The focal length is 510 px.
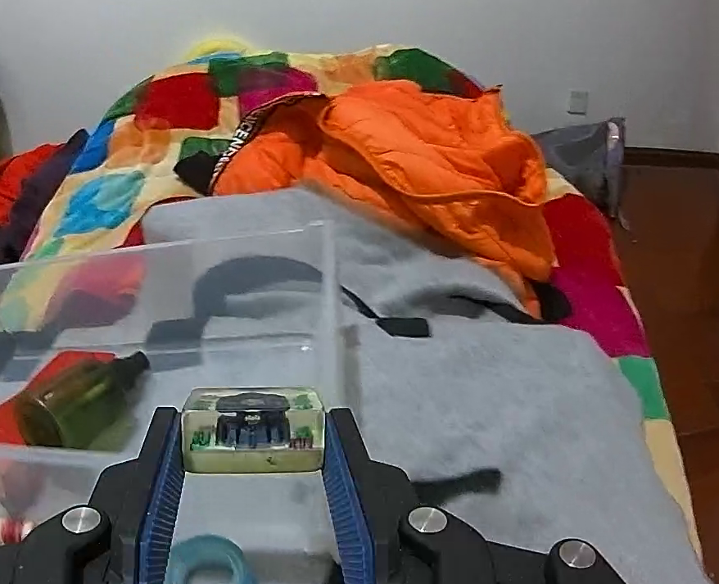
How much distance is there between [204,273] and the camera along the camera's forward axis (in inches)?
11.47

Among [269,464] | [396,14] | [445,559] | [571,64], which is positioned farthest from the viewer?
[571,64]

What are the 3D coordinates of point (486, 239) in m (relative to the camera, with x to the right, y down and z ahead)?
(0.118, -0.047, 0.456)

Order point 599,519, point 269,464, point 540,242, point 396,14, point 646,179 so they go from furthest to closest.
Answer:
1. point 646,179
2. point 396,14
3. point 540,242
4. point 599,519
5. point 269,464

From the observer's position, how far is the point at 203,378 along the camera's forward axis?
0.289 metres

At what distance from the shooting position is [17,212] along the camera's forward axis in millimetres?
805

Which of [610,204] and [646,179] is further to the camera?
[646,179]

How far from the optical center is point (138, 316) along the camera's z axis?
0.306m

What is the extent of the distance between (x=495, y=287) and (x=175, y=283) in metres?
0.260

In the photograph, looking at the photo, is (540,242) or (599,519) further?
(540,242)

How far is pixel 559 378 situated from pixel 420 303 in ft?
0.548

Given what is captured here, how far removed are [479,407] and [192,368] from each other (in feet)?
0.562

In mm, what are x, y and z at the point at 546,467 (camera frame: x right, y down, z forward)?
(95, 83, 225)

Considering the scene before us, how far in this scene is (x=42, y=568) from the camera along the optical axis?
54 millimetres

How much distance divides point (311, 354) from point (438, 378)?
0.079m

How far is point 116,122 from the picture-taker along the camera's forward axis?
76.4cm

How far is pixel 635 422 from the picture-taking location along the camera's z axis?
0.872ft

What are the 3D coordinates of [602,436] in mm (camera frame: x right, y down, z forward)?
(137, 76, 247)

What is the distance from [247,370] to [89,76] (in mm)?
1705

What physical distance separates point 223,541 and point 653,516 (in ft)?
0.679

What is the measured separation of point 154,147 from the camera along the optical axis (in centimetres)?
72.8

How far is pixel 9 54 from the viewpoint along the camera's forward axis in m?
1.371

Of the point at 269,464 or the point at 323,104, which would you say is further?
the point at 323,104
